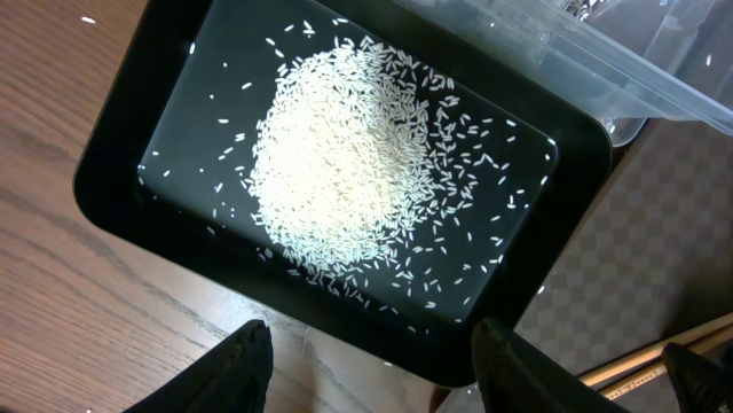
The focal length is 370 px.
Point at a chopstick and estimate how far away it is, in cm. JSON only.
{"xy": [624, 365], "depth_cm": 28.7}
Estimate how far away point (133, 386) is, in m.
0.273
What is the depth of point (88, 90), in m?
0.239
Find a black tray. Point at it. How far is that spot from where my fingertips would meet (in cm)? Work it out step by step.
Where the fingertips would meet: at (365, 339), depth ≈ 9.5 cm
Black tray: at (156, 212), depth ≈ 24.8 cm
Ahead = object depth - fingertip depth = 24.8 - 9.5 = 15.3 cm
Right of the fingertips ≈ -14.2 cm
Down from the fingertips ≈ -3.0 cm
Straight-line distance = √(ahead² + right² + down²) = √(15.3² + (-14.2)² + (-3.0)²) = 21.1 cm
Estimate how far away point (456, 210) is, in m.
0.260
